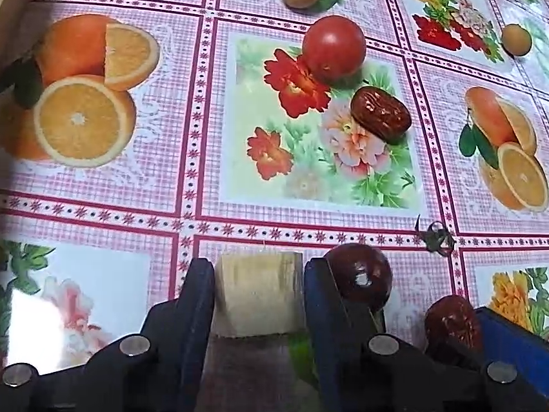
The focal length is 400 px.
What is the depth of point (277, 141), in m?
0.18
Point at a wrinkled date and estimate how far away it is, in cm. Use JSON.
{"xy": [375, 109], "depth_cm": 18.0}
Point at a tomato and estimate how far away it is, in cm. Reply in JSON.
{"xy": [333, 45], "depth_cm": 18.1}
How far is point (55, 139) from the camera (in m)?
0.15
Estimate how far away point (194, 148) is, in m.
0.17
